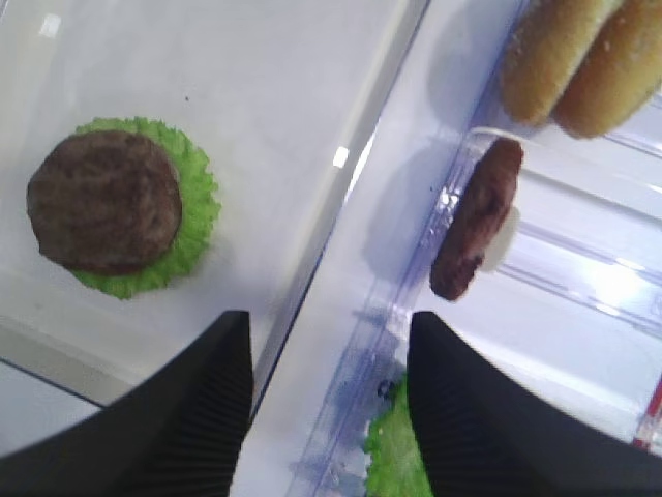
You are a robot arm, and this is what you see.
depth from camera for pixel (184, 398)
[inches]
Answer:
3.1
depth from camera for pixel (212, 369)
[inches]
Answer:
3.6
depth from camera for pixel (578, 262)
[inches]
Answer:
12.5
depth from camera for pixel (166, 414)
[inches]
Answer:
2.9
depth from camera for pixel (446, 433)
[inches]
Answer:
3.5
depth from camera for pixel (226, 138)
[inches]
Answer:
13.1
